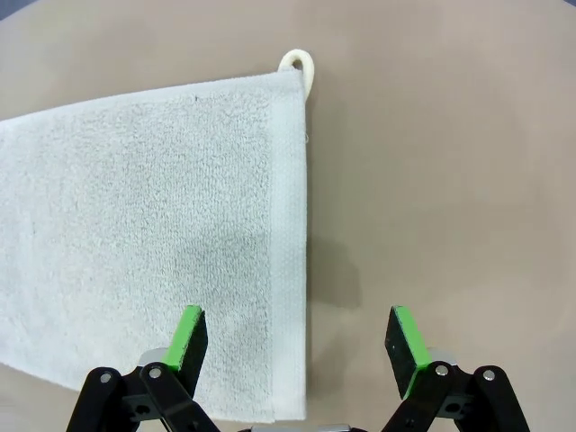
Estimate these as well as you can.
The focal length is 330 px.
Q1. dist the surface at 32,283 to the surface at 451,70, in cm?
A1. 29.4 centimeters

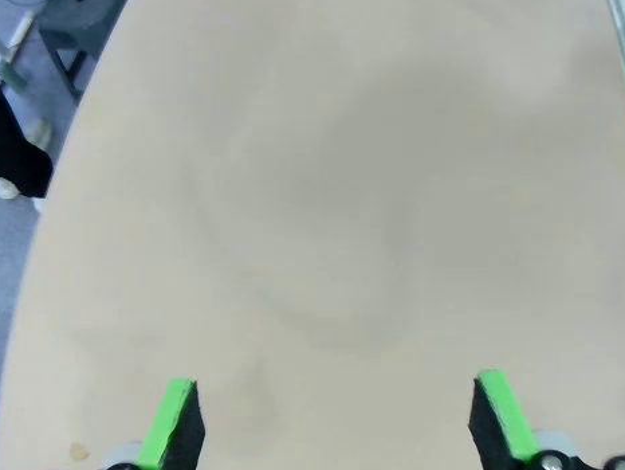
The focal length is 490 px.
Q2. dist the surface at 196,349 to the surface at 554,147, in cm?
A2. 37.9 centimeters

